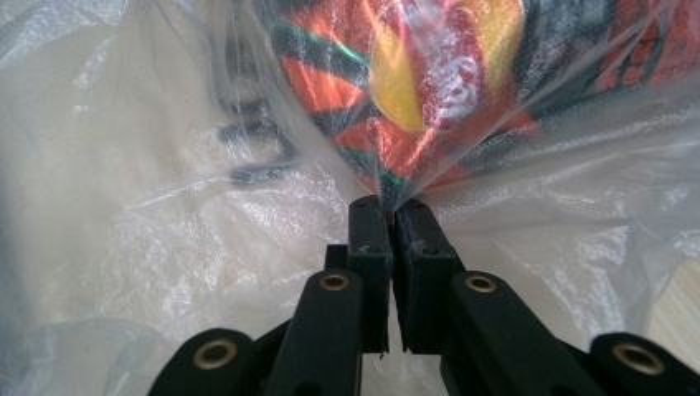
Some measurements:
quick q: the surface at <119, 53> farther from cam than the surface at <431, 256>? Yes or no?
Yes

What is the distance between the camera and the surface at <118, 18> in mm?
160 millimetres

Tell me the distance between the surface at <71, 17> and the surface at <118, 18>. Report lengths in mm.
18 millimetres

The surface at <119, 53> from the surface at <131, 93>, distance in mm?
19 millimetres

